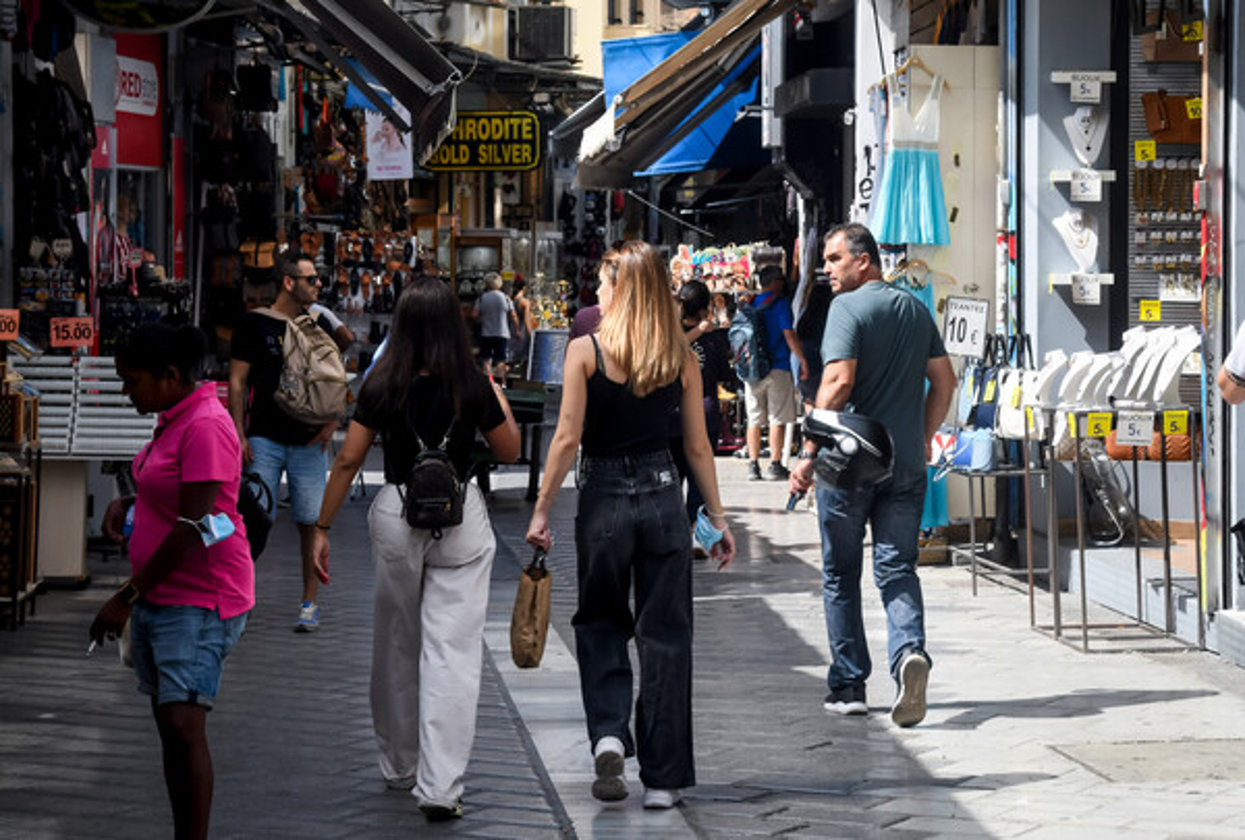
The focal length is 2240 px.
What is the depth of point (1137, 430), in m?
10.281
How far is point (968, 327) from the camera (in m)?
12.766
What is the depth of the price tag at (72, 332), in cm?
1298.4
